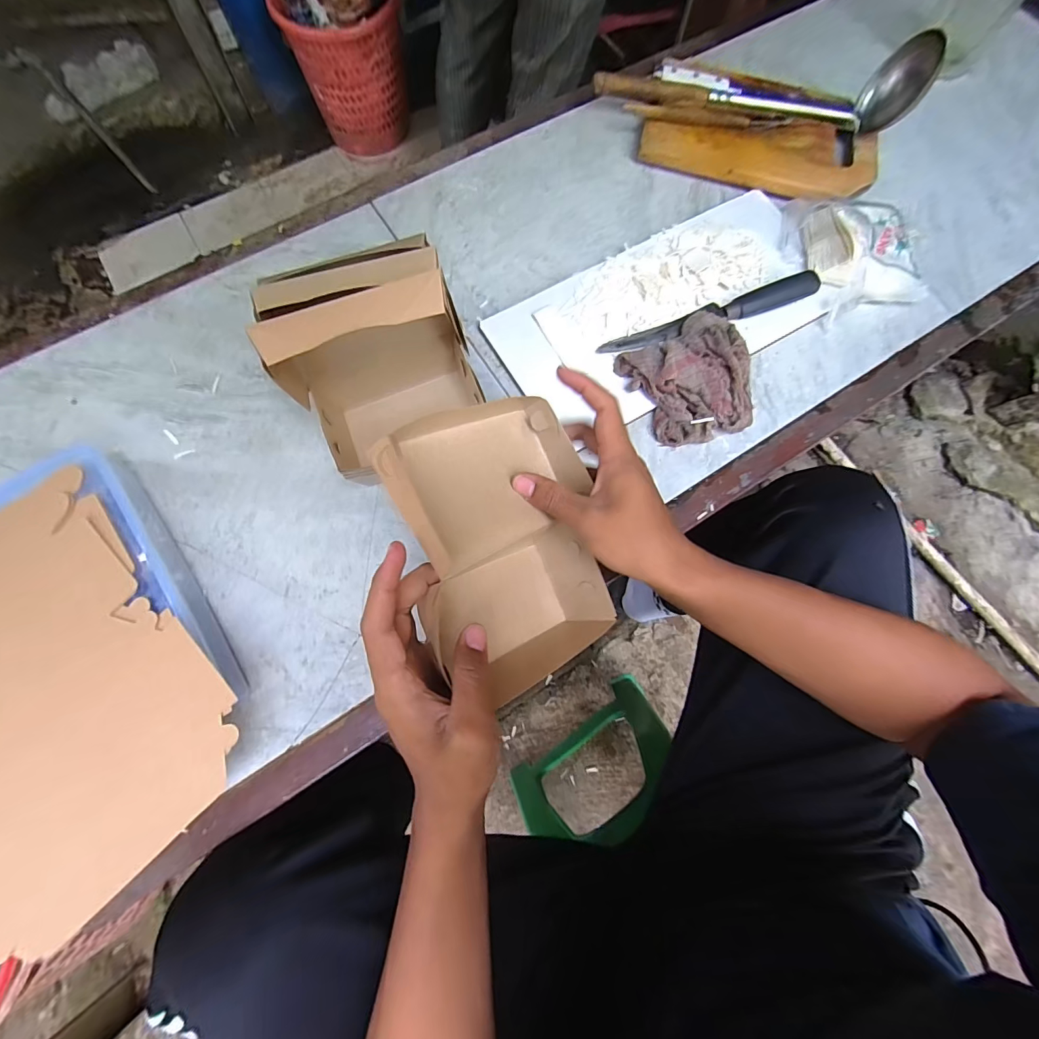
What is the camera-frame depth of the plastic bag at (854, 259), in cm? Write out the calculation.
Edges: (783, 248), (912, 248)
True size across the line of sight: about 14.6 cm
Size in the image = 912 - 783 = 129 px
Focal length: about 440 px
Distance = focal length * true size / size in the image = 440 * 14.6 / 129 = 49.8 cm
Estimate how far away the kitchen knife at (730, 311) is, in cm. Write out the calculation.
Edges: (601, 354), (819, 276)
True size across the line of sight: about 25.1 cm
Size in the image = sqrt((819 - 601)^2 + (354 - 276)^2) = 232 px
Distance = focal length * true size / size in the image = 440 * 25.1 / 232 = 47.6 cm
